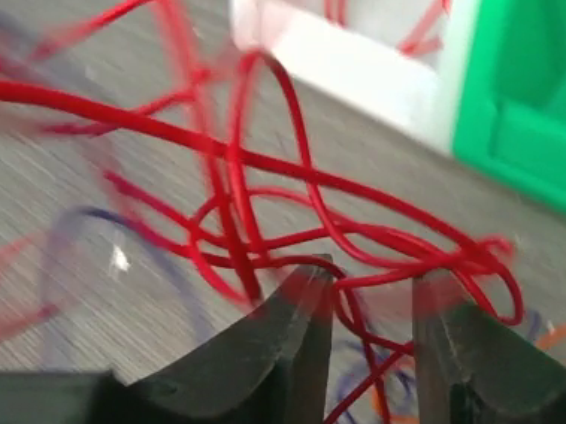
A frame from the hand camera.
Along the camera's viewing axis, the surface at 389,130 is 10.9 inches out.
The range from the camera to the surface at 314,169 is 11.1 inches.
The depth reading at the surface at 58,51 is 15.9 inches.
